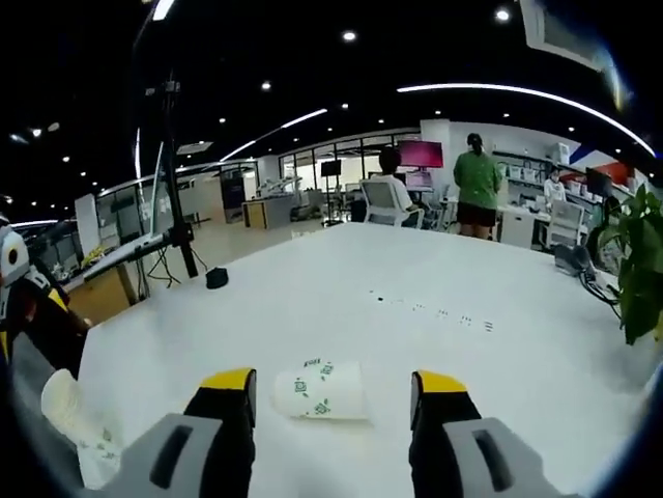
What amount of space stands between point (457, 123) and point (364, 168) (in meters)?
2.60

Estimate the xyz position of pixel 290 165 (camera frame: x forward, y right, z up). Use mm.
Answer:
(5491, -1163, 2833)

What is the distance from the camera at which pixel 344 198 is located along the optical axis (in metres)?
5.03

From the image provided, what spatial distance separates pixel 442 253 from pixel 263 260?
0.55 metres

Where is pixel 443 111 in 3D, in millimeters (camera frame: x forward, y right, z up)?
(3286, 2354, 3312)

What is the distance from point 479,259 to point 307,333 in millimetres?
534

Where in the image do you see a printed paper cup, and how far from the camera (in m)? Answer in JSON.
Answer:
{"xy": [324, 391], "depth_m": 0.161}

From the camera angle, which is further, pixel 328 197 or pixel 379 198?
pixel 328 197

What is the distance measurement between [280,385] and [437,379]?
0.14 m

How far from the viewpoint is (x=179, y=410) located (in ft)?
0.56

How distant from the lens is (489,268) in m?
0.48

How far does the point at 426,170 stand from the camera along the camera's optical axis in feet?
8.44

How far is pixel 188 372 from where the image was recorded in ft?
0.76

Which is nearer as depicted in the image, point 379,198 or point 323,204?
point 379,198

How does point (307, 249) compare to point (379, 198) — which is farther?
point (379, 198)

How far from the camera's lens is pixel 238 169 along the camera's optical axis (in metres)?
5.09

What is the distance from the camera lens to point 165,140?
0.45 meters

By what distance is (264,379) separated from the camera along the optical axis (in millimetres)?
236
